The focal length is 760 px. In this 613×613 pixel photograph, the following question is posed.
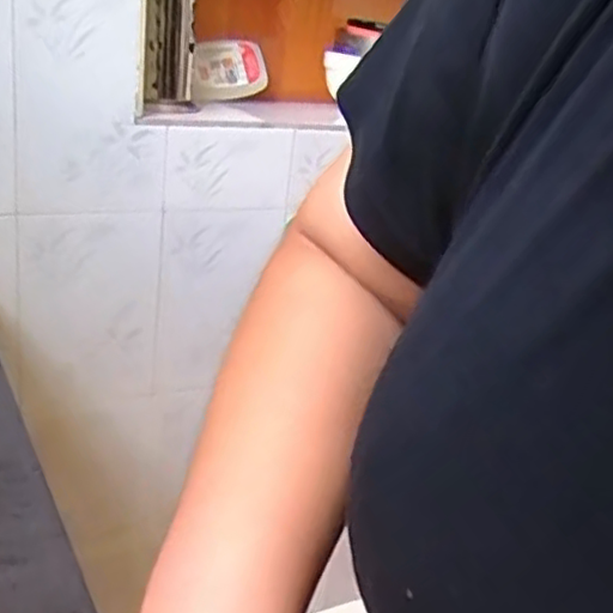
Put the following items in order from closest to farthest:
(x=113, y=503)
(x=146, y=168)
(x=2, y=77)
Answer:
(x=2, y=77) < (x=146, y=168) < (x=113, y=503)

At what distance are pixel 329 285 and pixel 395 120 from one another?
0.078 meters

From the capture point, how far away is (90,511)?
3.945ft

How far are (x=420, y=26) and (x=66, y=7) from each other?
78.6 centimetres

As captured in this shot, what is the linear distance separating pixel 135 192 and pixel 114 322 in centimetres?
19.2

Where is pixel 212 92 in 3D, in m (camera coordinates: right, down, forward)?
(-0.148, -0.335, 1.185)

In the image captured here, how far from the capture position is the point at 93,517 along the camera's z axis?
1208 mm

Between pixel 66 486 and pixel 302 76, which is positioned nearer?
pixel 66 486

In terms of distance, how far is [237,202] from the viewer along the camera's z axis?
1.152 m

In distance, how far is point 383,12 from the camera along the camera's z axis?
1.396 meters

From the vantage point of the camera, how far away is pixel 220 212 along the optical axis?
1.134m

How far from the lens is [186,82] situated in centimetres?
112.2

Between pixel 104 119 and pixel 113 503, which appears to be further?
pixel 113 503

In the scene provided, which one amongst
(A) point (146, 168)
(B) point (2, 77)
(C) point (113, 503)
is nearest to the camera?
(B) point (2, 77)

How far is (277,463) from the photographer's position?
0.273m

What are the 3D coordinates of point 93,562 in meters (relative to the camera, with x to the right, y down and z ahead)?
(-0.345, 0.415, 1.219)

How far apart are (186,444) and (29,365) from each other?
0.341 m

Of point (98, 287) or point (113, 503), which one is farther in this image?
point (113, 503)

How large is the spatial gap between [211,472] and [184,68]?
36.84 inches

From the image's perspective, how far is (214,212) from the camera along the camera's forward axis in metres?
1.123

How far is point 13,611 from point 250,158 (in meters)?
0.795

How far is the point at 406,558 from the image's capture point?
0.244 metres

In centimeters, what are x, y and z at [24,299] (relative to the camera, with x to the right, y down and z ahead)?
(-38.8, -0.9, 103.0)
